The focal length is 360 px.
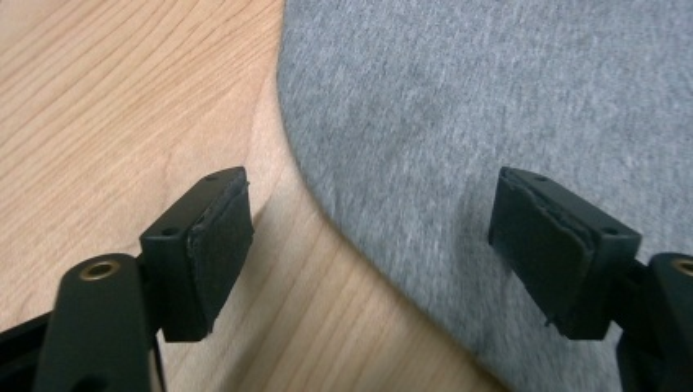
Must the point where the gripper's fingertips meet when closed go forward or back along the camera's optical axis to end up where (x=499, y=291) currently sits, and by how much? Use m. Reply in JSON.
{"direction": "back", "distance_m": 0.025}

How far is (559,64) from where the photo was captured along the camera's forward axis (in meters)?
0.11

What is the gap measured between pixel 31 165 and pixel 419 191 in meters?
0.12

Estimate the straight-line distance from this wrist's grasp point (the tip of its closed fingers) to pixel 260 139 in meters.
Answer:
0.04

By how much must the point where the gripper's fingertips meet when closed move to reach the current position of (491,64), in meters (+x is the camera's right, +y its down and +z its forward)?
(0.037, -0.045, 0.003)

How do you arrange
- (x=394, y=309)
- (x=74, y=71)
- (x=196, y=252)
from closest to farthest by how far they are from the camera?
(x=196, y=252) → (x=394, y=309) → (x=74, y=71)

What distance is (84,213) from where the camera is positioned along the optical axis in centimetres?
10.6

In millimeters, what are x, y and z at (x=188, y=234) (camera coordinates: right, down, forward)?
(-28, 7, 62)

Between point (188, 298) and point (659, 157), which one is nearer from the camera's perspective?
point (188, 298)

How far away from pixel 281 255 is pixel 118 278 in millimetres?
48

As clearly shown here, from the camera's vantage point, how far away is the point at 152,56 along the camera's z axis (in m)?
0.13

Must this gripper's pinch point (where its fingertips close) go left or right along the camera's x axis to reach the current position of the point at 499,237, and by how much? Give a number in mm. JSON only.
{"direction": "right", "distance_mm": 28}

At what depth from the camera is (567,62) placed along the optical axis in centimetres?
11.4

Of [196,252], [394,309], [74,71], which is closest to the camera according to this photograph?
[196,252]

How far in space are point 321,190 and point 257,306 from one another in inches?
1.52

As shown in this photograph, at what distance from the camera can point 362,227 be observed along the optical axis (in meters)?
0.11

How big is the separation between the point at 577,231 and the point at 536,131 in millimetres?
46

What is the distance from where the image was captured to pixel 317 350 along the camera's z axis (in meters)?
0.10

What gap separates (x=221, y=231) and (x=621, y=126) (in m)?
0.12

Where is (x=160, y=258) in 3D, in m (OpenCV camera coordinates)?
(-0.032, 0.011, 0.061)

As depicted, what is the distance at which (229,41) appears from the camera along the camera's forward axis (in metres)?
0.13

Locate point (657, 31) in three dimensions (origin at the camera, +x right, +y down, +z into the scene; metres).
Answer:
(0.114, -0.060, 0.130)

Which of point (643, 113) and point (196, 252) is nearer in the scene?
point (196, 252)

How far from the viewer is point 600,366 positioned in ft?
0.26

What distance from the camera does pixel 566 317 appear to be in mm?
67

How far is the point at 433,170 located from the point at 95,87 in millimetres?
118

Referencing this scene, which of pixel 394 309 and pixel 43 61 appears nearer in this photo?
pixel 394 309
